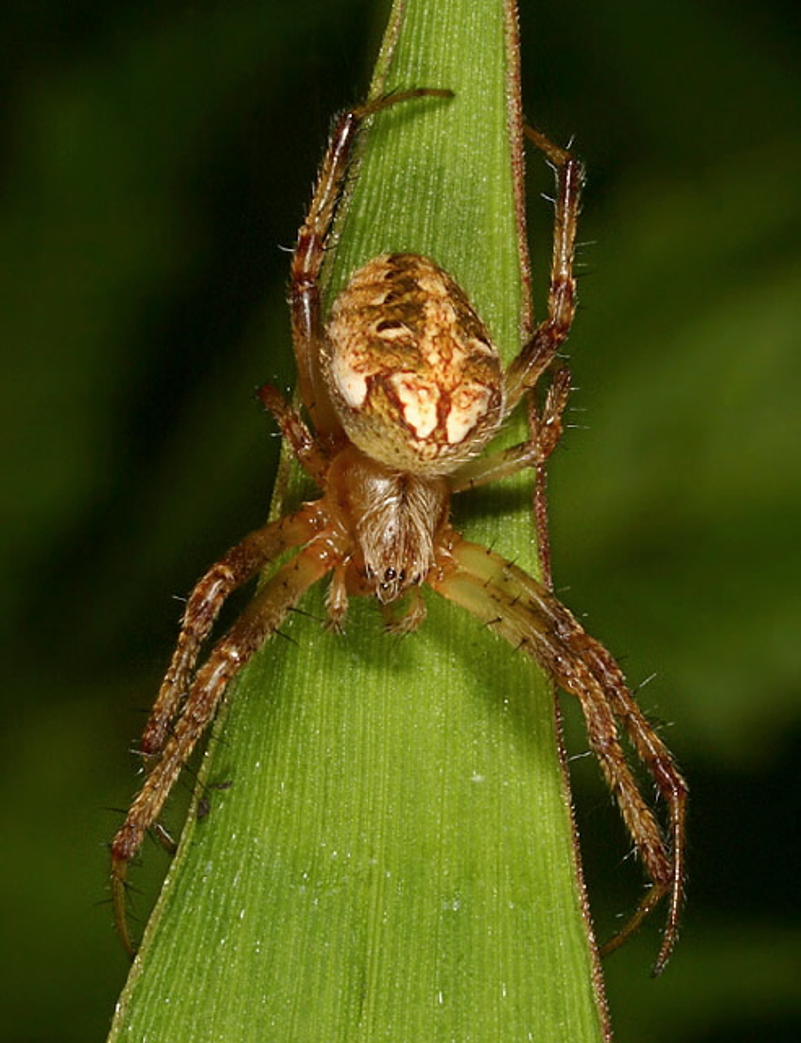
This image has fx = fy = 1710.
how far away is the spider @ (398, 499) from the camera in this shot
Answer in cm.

Around 4.1 centimeters.

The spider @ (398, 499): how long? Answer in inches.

0.8 inches or so.

